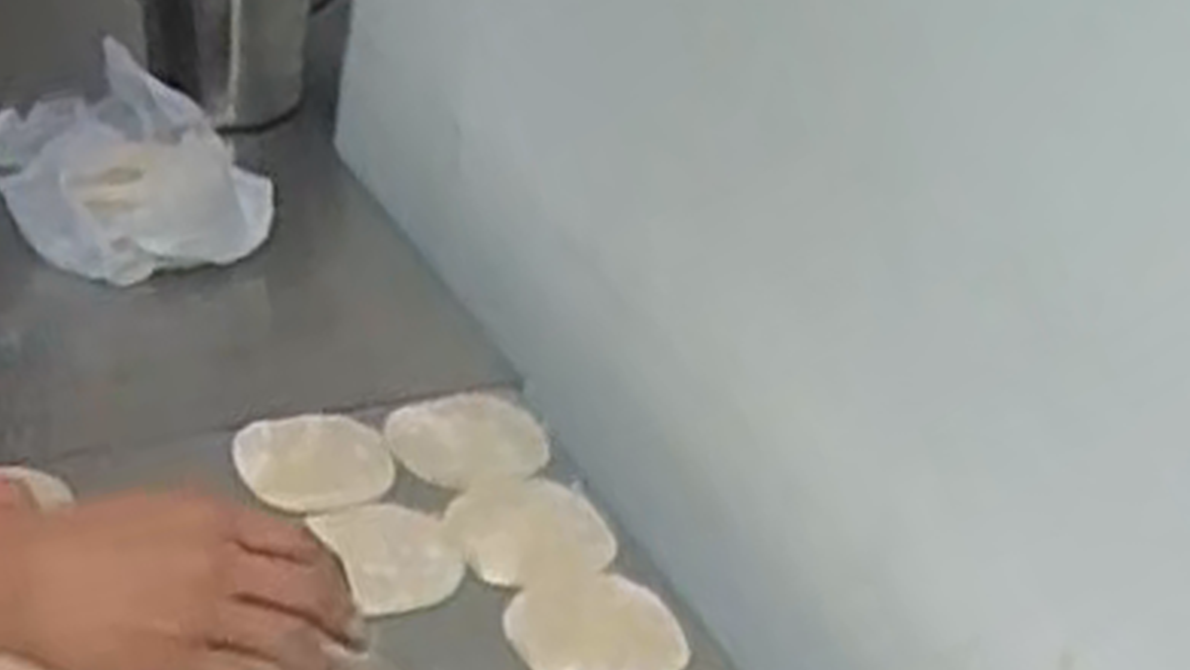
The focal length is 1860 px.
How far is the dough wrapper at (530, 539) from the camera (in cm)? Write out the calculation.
Opposite edges: (455, 543), (600, 512)
Actual size ≈ 7.2 cm
Size in the image = √((600 - 455)² + (543 - 512)²) = 148 px
Distance from the camera = focal length · actual size / size in the image = 1860 · 7.2 / 148 = 90.5 cm
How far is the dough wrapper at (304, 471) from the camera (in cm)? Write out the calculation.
Opposite edges: (237, 475), (391, 453)
Actual size ≈ 7.9 cm
Size in the image = √((391 - 237)² + (475 - 453)²) = 156 px
Distance from the camera = focal length · actual size / size in the image = 1860 · 7.9 / 156 = 94.2 cm
